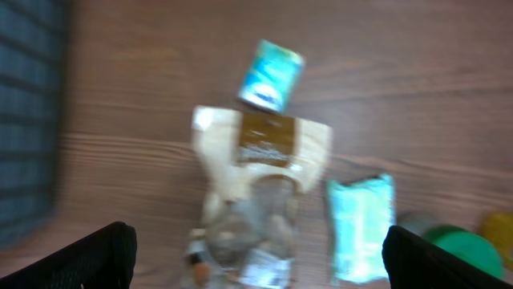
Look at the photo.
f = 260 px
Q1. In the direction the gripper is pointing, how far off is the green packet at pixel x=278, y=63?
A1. 24.1 centimetres

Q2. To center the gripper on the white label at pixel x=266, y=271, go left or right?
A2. Right

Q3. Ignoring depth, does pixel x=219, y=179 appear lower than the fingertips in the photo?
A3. No

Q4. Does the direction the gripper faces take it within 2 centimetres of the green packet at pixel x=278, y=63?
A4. No

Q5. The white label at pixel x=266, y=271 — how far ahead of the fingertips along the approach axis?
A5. 12.7 centimetres

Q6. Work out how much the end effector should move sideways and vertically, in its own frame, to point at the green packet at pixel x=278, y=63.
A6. Right by 2.5 centimetres, up by 2.4 centimetres

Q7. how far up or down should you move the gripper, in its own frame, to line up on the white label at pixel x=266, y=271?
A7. Down by 18.2 centimetres

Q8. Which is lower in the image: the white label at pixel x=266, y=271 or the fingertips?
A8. The white label at pixel x=266, y=271

